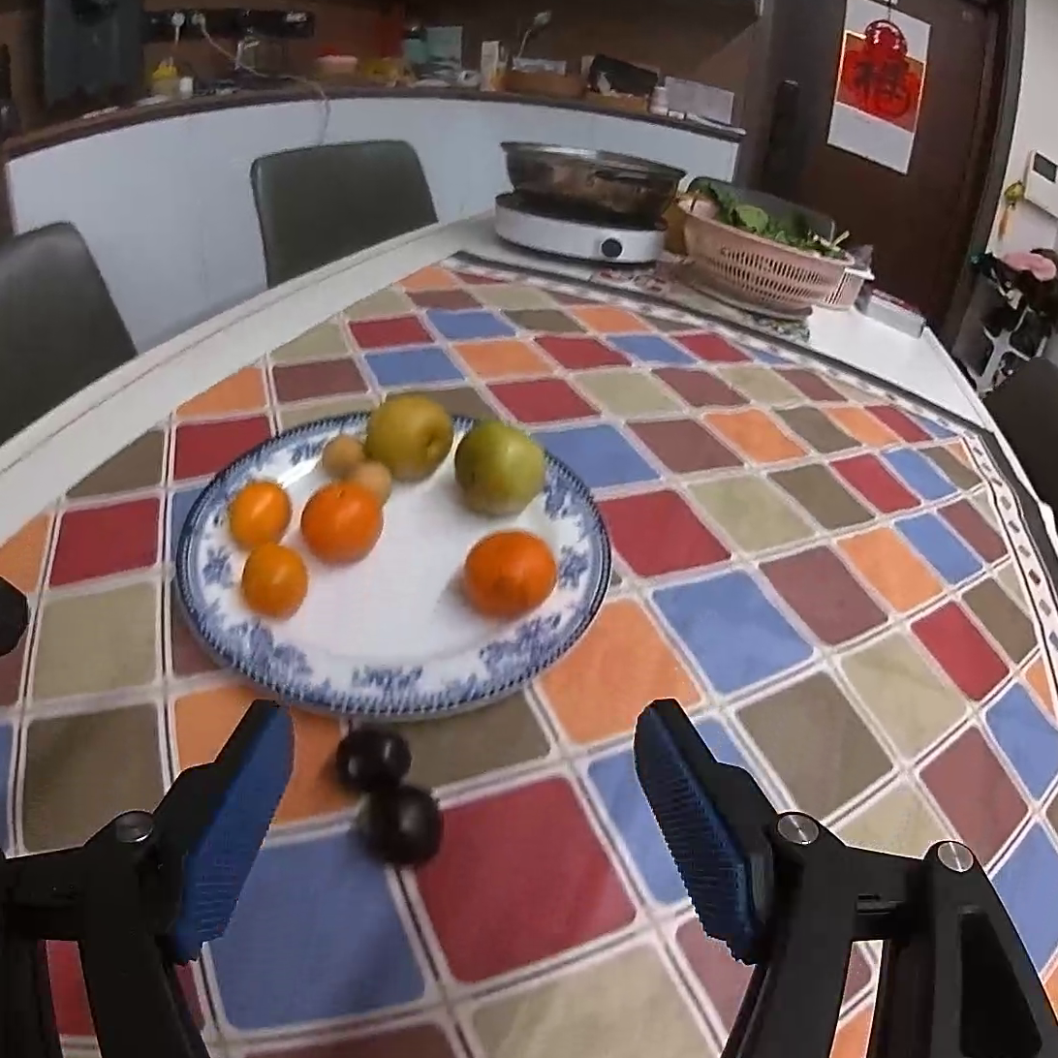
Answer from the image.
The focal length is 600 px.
Question: To centre the large orange at [339, 523] in the photo, should the large orange at [339, 523] be slid right or left, as seen from the camera?
Answer: right

Question: Going left to right through the image, is the large orange at [339, 523] the first of the large green fruit at [501, 467] and the large orange at [339, 523] you would count?
Answer: yes

